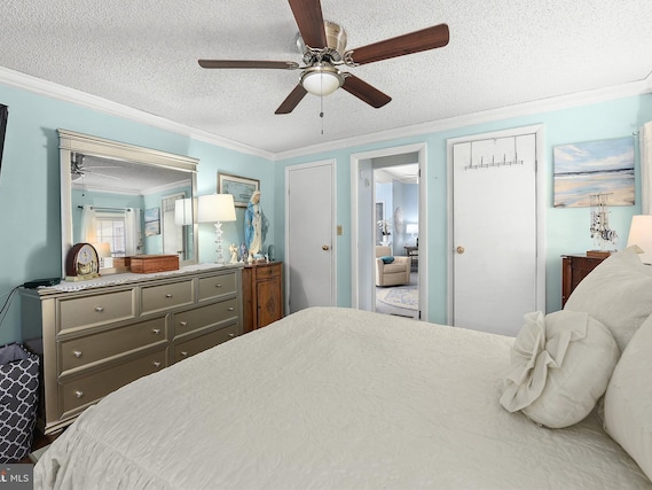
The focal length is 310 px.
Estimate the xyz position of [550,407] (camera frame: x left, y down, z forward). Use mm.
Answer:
(-590, 428, 814)

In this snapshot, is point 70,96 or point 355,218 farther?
point 355,218

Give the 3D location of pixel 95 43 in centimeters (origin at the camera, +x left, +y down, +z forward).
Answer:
(138, -120, 180)

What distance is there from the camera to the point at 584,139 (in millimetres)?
2661

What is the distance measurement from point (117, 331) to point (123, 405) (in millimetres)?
1476

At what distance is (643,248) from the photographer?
5.56 feet

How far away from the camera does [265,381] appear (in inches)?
43.8

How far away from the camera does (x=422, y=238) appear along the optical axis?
11.0ft

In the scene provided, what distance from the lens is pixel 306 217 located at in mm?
4105

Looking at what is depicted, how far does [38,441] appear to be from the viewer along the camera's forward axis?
195 centimetres

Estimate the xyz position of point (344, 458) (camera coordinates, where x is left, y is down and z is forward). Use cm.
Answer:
(-4, 51, 74)

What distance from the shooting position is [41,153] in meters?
2.24

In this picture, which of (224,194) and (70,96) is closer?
(70,96)

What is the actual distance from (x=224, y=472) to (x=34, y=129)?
9.12 feet

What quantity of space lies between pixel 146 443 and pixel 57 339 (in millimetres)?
1614

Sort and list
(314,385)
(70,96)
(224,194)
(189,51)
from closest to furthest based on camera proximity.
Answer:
(314,385) < (189,51) < (70,96) < (224,194)

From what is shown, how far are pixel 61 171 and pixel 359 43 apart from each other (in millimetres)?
2338

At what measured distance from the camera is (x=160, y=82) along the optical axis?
7.42 feet

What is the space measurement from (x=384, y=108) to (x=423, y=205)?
1103 mm

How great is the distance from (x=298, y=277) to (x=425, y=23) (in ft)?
10.3

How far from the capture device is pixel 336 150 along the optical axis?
153 inches

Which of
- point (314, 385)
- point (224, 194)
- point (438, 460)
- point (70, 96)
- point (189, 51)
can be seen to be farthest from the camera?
point (224, 194)

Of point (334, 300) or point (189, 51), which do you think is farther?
point (334, 300)
